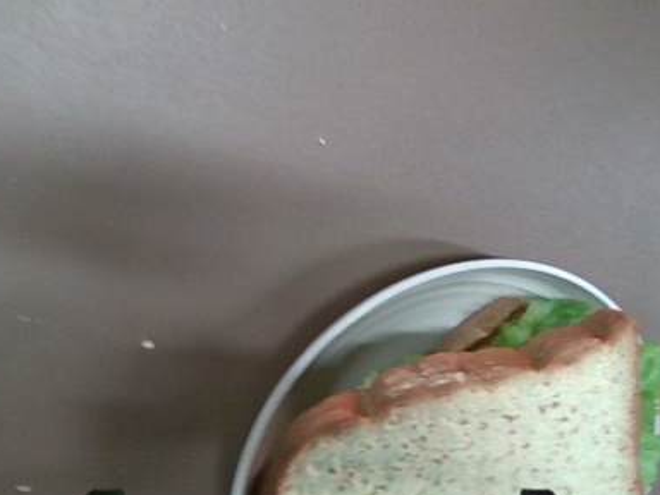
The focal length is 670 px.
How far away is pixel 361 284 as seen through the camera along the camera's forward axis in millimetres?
267

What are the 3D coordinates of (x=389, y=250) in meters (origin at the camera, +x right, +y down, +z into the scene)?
(0.024, 0.001, 0.267)

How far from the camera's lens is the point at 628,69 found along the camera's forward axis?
28.2 cm

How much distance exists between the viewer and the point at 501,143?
0.891 ft

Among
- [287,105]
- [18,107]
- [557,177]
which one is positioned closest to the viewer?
[18,107]

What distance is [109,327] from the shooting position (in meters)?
0.240

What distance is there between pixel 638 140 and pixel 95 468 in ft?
0.865

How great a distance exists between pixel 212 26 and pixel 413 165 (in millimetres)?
91

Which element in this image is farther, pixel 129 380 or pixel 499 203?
pixel 499 203

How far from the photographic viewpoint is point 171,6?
223mm

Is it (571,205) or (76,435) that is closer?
(76,435)

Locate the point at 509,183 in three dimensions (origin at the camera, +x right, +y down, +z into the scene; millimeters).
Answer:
(76, -27, 277)

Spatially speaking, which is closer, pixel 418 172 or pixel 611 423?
pixel 611 423

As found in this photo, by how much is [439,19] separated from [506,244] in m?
0.097

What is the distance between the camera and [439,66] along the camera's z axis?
0.840 feet

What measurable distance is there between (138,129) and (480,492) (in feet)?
0.568

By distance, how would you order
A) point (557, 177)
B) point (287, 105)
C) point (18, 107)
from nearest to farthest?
point (18, 107), point (287, 105), point (557, 177)

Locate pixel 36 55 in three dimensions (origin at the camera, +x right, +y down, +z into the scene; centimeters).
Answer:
(-9.2, -6.0, 21.5)

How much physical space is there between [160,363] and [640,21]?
242 millimetres

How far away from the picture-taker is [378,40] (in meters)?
0.247

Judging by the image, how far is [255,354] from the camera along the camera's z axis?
260 millimetres

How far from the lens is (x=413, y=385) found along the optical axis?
0.737ft

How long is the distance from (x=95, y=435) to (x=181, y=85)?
13.0 cm
